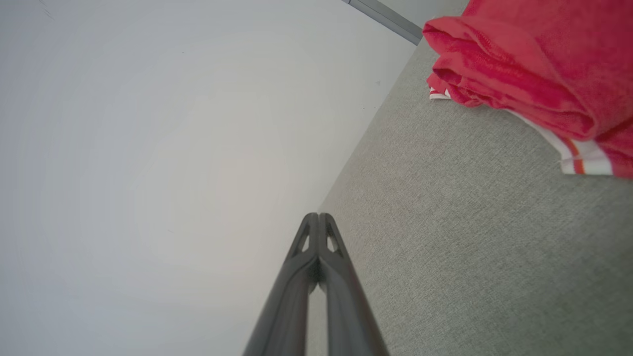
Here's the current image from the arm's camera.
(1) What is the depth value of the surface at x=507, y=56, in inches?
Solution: around 5.3 in
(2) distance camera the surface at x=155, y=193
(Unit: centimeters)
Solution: around 55.1 cm
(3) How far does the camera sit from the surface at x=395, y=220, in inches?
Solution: around 9.2 in
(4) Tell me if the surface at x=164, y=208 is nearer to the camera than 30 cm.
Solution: no
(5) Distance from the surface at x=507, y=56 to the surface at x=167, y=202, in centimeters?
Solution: around 63.8 cm
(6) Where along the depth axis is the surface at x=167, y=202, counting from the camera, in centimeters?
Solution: around 56.2 cm
